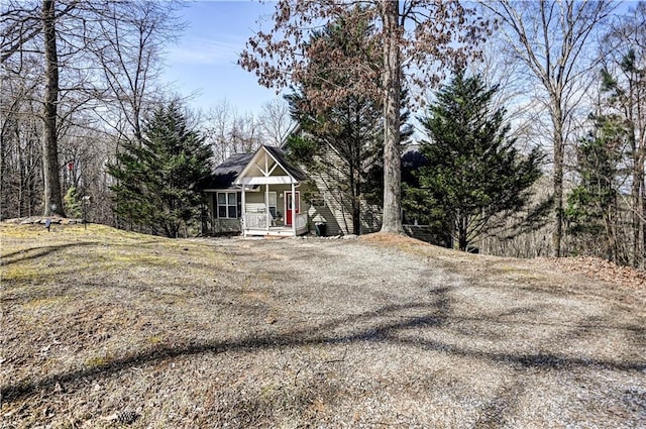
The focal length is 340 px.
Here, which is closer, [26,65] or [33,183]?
[26,65]

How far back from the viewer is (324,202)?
17953mm

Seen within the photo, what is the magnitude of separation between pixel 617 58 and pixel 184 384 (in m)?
15.1

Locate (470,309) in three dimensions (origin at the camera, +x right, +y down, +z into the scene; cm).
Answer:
(198, 127, 462)

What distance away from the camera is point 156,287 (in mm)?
4668

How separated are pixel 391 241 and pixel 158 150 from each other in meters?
14.1

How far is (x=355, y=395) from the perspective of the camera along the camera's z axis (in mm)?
2596

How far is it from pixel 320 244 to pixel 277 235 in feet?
19.8

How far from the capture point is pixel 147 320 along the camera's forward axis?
142 inches

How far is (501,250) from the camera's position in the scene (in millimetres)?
15492

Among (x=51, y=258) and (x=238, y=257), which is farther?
(x=238, y=257)

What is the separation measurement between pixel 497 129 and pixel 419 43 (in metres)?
5.69

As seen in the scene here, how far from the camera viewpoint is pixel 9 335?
10.1ft

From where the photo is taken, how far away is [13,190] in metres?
21.5

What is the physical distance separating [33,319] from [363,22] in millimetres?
11444

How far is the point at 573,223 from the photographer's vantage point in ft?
40.4

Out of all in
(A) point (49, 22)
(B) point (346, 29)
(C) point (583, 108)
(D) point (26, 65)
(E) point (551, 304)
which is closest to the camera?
(E) point (551, 304)

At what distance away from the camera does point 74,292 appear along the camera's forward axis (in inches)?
162

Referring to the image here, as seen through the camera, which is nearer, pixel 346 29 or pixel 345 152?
pixel 346 29

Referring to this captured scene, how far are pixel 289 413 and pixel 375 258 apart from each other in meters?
5.67

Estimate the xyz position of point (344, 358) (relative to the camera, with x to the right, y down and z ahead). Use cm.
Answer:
(20, 131, 314)

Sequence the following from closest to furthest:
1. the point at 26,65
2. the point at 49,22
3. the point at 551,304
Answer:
the point at 551,304
the point at 49,22
the point at 26,65

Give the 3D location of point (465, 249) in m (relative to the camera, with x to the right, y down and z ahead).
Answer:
(5.86, 1.45, 14.15)
